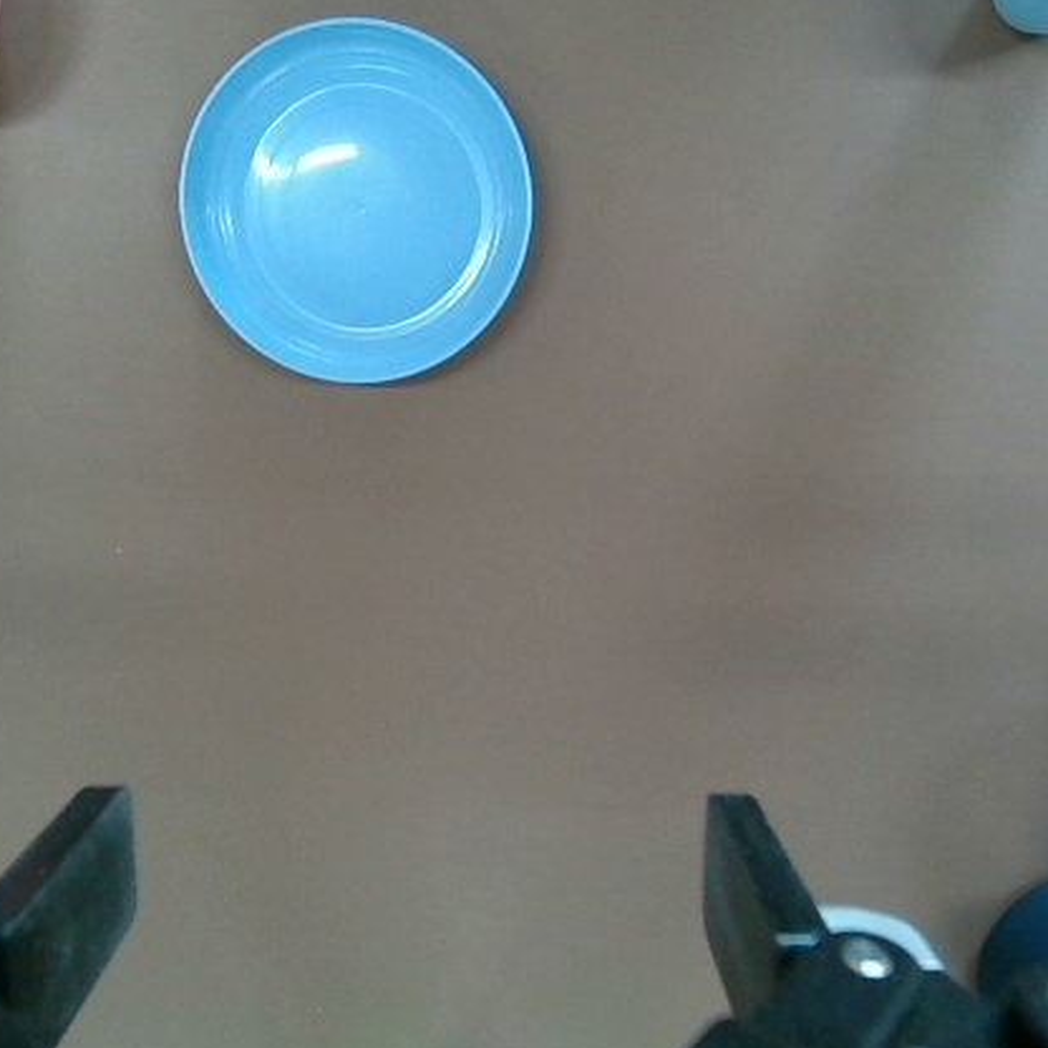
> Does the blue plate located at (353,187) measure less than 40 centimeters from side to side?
Yes.
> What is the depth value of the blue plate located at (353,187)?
56.0 centimeters.
